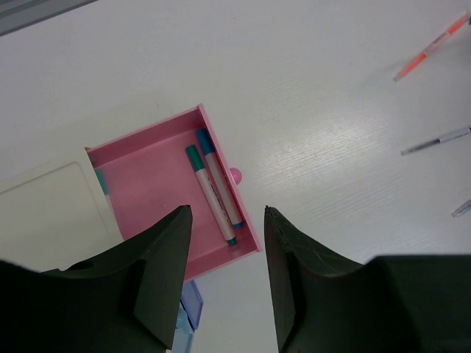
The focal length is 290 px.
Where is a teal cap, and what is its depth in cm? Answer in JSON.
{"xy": [192, 152], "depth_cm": 32.8}
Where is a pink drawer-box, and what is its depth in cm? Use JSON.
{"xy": [149, 176], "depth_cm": 33.3}
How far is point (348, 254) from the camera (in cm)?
41.9
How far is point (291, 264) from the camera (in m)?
0.077
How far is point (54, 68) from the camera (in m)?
0.420
